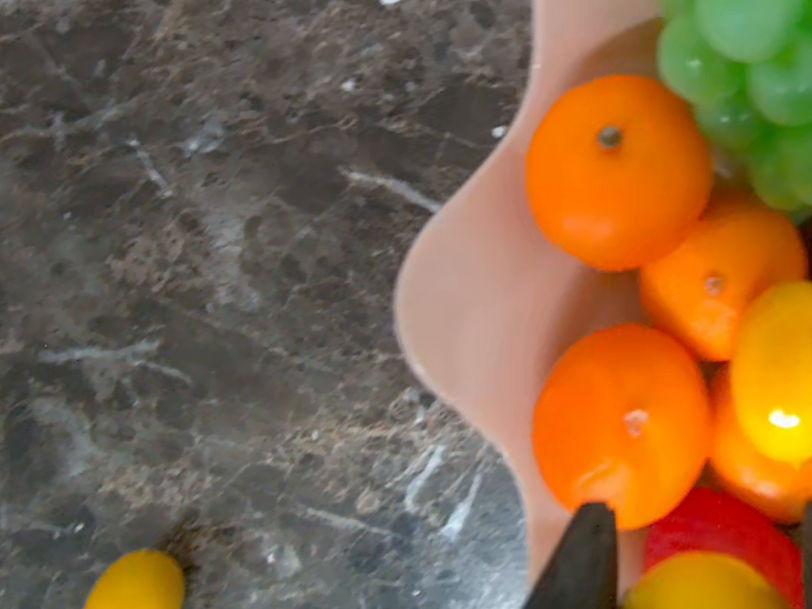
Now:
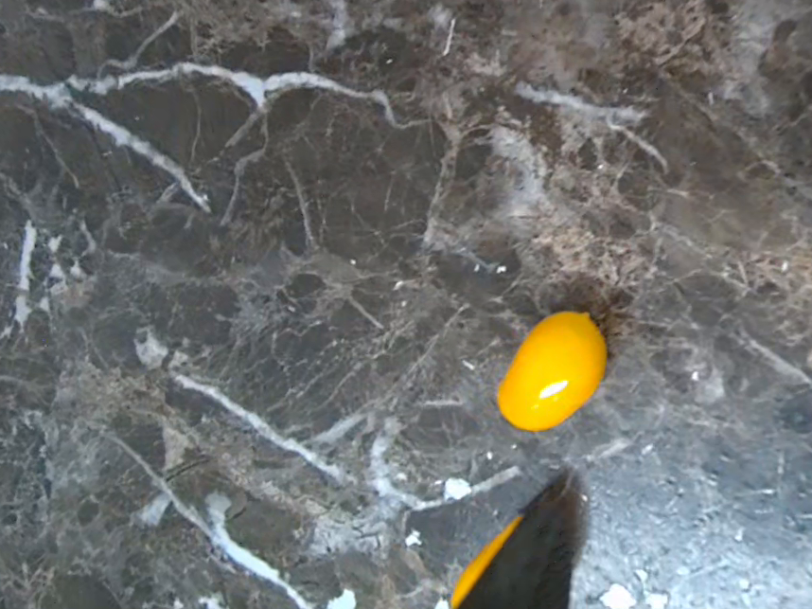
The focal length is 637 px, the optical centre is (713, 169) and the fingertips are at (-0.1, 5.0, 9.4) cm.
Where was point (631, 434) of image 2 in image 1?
out of view
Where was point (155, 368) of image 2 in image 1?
out of view
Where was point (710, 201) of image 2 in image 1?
[237, 400]
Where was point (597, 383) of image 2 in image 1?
[179, 601]
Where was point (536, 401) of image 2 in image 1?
out of view
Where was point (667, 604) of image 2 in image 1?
out of view
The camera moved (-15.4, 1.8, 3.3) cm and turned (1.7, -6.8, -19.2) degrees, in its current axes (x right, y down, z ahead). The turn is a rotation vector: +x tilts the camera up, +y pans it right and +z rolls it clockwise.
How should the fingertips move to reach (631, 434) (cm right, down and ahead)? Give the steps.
Same point in image 1: out of view, so can't triangulate
Estimated depth ≈ 20.4 cm
Right of the camera ≈ -2.6 cm
Down from the camera ≈ 7.9 cm
From the fingertips = (right, down, depth) - fingertips = (-2.6, 7.9, 20.4) - (-0.1, 5.0, 9.4) = (-2.5, 2.9, 11.0) cm
Between the fingers? no
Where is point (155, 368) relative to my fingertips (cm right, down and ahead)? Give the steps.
Same point in image 1: out of view, so can't triangulate
Estimated depth ≈ 24.4 cm
Right of the camera ≈ -21.5 cm
Down from the camera ≈ 7.2 cm
From the fingertips = (right, down, depth) - fingertips = (-21.5, 7.2, 24.4) - (-0.1, 5.0, 9.4) = (-21.4, 2.2, 15.0) cm
Between the fingers? no
